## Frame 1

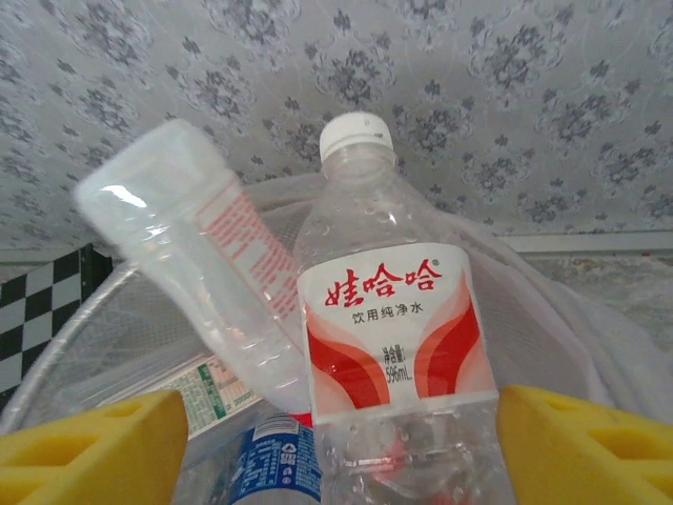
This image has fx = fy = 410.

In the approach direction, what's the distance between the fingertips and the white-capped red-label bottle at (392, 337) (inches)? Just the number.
1.2

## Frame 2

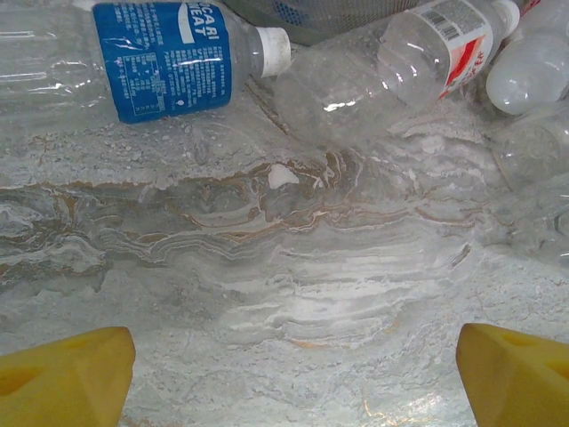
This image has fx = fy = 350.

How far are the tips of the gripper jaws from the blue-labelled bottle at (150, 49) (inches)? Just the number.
6.7

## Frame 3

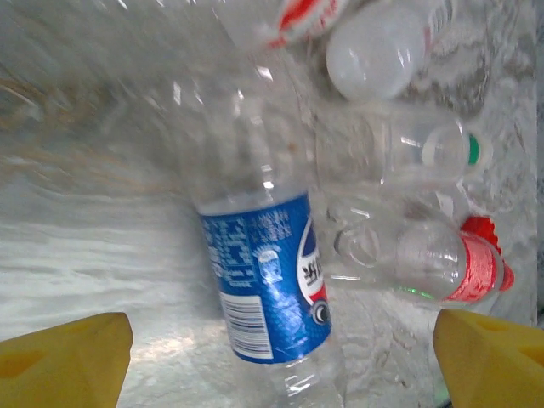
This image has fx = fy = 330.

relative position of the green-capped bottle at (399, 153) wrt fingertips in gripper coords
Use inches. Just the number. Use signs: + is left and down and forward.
(-3.1, -0.3, 5.8)

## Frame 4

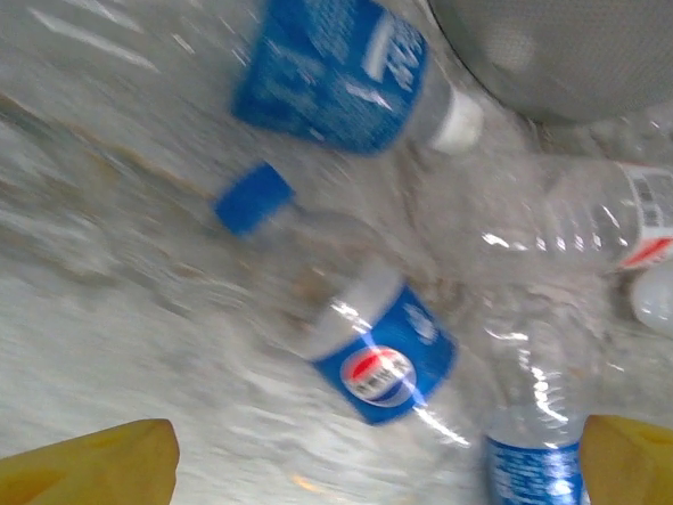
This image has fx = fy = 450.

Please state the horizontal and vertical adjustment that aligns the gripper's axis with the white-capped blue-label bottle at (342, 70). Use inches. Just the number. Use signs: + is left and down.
(0.5, -2.7)

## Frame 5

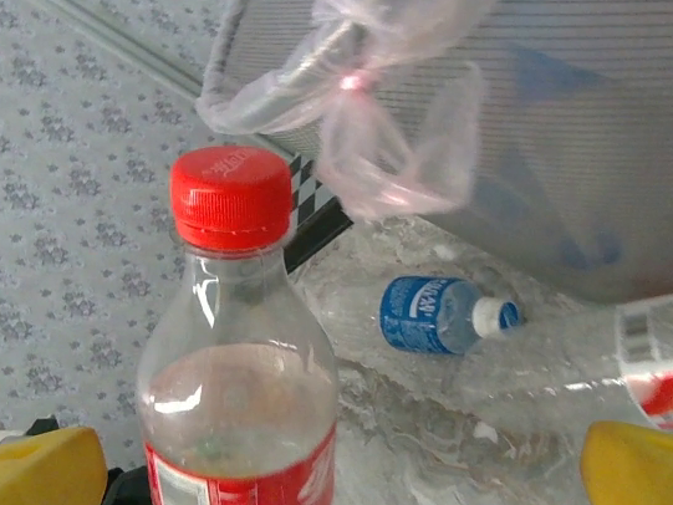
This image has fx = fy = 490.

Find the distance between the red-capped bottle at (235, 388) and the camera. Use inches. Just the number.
5.3

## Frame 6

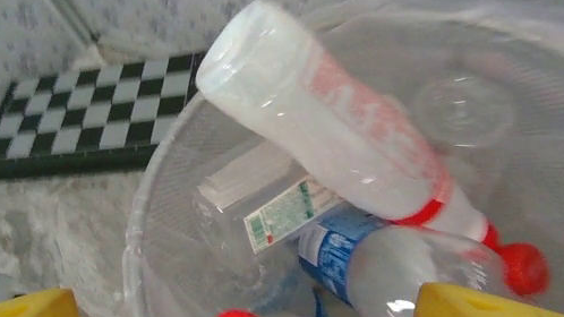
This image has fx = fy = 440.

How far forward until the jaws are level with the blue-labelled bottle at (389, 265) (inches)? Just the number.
4.4

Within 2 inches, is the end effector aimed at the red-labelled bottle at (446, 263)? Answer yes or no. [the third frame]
no

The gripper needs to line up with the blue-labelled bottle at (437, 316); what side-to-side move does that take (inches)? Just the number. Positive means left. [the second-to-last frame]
-3.0

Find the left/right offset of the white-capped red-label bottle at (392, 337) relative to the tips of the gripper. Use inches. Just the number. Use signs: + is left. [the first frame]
-0.6

